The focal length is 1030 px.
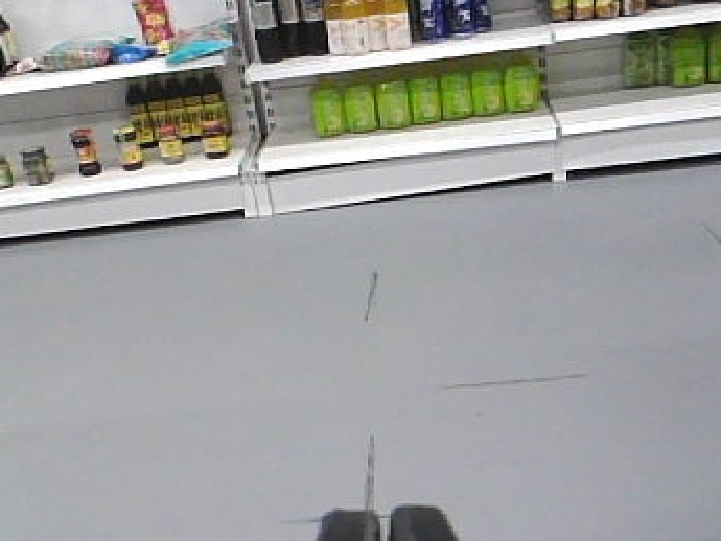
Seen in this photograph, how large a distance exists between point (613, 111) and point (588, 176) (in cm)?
21.2

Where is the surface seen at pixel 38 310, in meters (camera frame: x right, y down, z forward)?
(-0.828, 0.104, 2.689)

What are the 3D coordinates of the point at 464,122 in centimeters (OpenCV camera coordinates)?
(32.0, -45.4, 320.1)

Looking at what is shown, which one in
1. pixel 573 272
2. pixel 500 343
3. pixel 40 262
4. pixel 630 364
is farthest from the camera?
pixel 40 262

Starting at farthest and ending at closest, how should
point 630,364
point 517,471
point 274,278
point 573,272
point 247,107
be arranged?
point 247,107 > point 274,278 > point 573,272 > point 630,364 > point 517,471

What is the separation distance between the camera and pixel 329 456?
73.13 inches

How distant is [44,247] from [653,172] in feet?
5.930

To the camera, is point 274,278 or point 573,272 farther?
point 274,278

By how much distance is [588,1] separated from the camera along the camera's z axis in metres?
3.012

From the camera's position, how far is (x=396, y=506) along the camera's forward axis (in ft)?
5.545

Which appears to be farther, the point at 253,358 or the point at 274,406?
the point at 253,358

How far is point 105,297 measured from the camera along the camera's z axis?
8.866 feet

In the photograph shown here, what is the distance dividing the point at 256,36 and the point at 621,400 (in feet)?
5.681

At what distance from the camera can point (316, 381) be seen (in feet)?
6.991

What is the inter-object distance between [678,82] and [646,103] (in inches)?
5.82

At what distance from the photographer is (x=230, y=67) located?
11.072 ft

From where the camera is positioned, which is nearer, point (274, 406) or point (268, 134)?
point (274, 406)

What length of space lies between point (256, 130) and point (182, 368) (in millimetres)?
1329

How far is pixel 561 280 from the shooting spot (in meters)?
2.416

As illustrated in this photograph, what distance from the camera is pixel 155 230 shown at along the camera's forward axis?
3.132m

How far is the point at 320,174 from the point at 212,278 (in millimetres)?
552

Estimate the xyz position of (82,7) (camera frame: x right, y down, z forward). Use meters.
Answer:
(-0.873, -0.826, 3.343)

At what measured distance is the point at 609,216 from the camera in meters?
2.746
